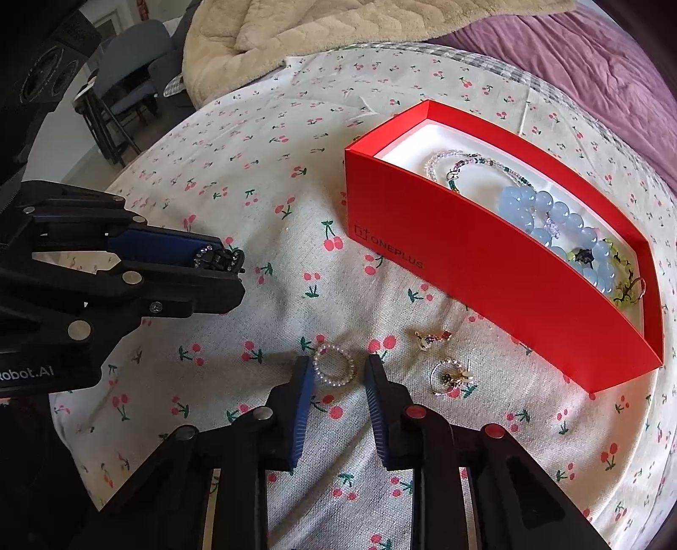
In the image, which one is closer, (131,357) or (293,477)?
(293,477)

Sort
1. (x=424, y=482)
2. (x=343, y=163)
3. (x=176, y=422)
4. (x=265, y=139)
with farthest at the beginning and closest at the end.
(x=265, y=139)
(x=343, y=163)
(x=176, y=422)
(x=424, y=482)

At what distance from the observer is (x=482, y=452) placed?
0.059 metres

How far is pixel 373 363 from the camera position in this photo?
10.3cm

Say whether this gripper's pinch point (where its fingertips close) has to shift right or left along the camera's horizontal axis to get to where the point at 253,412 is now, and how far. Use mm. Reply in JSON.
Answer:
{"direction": "left", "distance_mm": 29}

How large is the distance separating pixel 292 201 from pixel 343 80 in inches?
9.13

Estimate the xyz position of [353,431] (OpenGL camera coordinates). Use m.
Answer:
(0.006, -0.056, -0.100)

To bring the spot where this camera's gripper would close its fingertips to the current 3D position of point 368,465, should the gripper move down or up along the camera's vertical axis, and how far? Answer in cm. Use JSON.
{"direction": "down", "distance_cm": 3.3}

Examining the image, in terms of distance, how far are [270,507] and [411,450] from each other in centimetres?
7.1

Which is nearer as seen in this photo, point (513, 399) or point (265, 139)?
point (513, 399)

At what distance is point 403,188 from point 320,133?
0.140 m

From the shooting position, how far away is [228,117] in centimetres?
27.2

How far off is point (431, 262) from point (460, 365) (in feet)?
0.163

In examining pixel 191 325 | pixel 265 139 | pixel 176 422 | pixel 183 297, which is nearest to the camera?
pixel 183 297

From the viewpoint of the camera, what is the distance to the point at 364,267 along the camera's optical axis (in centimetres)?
13.5

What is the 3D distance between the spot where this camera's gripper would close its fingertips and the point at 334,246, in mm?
66

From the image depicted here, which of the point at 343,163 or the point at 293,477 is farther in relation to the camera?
the point at 343,163

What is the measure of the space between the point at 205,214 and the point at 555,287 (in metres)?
0.201

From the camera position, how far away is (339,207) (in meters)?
0.146

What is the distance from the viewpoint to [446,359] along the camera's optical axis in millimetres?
109

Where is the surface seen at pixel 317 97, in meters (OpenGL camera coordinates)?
(-0.026, 0.226, -0.231)

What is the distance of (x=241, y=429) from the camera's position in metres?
0.066

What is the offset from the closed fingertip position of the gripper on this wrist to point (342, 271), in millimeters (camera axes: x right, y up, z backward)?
(0, 50, -5)

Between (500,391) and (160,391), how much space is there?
167mm

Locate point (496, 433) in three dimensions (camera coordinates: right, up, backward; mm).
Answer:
(49, -42, -63)

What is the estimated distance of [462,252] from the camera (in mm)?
97

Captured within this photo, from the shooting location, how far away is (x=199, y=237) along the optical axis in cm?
10.7
